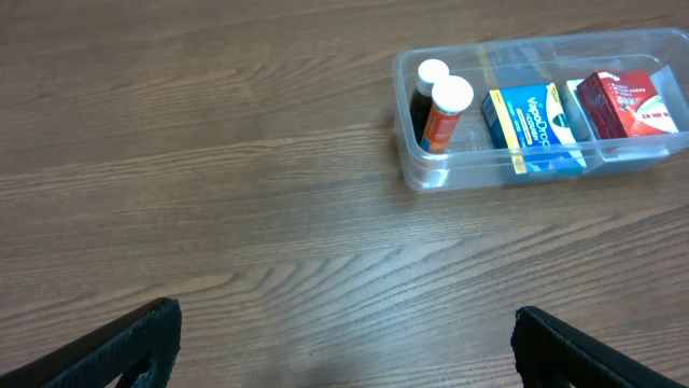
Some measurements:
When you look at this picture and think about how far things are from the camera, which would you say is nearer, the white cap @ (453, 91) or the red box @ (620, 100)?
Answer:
The white cap
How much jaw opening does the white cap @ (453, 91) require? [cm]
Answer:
3.4 cm
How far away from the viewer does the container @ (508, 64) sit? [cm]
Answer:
38.8 cm
